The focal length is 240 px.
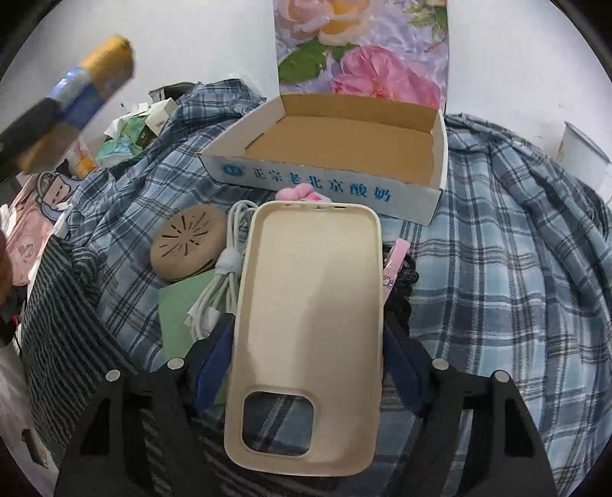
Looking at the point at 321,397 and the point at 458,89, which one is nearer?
the point at 321,397

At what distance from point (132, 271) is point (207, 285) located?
0.104 meters

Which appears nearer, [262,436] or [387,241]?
[262,436]

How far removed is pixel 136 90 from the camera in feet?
1.774

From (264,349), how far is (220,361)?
24 mm

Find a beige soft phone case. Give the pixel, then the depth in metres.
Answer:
(310, 306), 0.111 metres

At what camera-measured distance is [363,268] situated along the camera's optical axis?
0.113 metres

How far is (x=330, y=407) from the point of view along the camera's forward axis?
89 millimetres

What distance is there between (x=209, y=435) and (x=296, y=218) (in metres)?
0.128

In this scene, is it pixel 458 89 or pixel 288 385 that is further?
pixel 458 89

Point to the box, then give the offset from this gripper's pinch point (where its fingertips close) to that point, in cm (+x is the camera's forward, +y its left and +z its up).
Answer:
(325, 180), offset (3.9, -1.4, 9.2)

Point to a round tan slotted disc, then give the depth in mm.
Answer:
(187, 245), 169 mm

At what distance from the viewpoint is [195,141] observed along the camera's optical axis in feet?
0.994

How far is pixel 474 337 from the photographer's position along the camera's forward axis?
9.7 centimetres

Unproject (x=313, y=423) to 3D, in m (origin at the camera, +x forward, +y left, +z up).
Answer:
(0.086, -0.004, -0.075)

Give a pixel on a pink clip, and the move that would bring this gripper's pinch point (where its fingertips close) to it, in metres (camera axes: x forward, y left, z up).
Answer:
(394, 268), offset (-0.014, -0.044, 0.030)

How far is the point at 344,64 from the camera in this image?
274 mm

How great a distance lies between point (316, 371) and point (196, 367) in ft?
0.174

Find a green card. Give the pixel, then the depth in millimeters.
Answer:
(180, 306), 132 millimeters

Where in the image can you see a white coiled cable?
(226,279)

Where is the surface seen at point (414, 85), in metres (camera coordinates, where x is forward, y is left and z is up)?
(0.242, -0.154, 0.241)

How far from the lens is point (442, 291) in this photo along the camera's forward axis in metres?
0.119

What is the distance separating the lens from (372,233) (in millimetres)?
120
